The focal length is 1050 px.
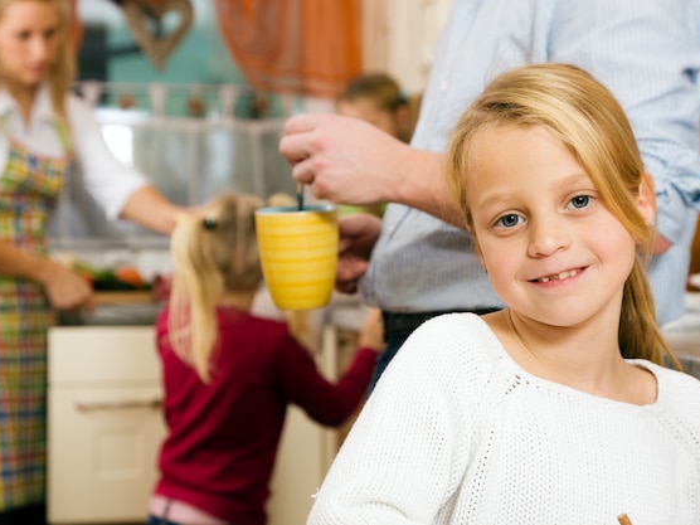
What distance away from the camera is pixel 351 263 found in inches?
52.7

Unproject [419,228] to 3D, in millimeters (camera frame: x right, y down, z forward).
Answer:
(74, -36, 1114)

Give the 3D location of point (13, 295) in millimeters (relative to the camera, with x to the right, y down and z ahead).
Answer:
(-740, 72, 2301)

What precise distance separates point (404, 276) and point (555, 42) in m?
0.29

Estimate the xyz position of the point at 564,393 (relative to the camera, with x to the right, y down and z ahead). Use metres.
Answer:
(0.16, 0.10, 0.79)

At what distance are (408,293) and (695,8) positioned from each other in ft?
1.40

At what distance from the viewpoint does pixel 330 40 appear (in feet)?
12.6

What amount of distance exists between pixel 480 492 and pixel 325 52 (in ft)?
10.7

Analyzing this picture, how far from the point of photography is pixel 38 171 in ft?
7.50

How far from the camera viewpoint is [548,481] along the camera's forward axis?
0.75m

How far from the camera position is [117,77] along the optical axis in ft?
12.8

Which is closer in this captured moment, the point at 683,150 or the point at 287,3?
the point at 683,150

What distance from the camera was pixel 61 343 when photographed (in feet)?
9.26

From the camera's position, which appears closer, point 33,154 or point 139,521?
point 33,154

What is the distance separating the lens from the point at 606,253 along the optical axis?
77 cm

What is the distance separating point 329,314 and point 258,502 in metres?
0.68

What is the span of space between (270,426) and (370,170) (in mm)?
1044

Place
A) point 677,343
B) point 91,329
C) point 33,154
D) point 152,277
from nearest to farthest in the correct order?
point 677,343 < point 33,154 < point 91,329 < point 152,277

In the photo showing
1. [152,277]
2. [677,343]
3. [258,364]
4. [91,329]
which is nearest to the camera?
[677,343]

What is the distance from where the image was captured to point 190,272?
2019 mm

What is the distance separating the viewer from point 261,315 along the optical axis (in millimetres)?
2347

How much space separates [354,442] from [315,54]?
3.26 m

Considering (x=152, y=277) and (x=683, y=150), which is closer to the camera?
(x=683, y=150)
